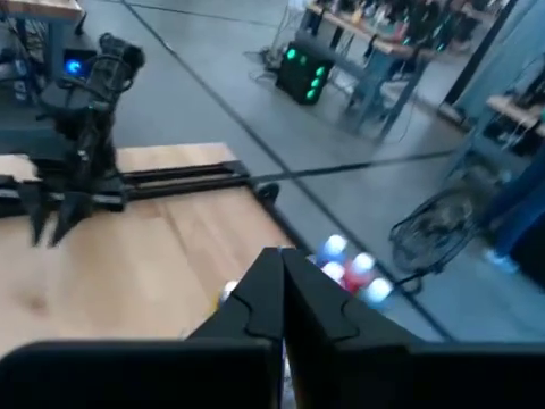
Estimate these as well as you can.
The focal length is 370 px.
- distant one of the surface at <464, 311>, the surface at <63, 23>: the surface at <464, 311>
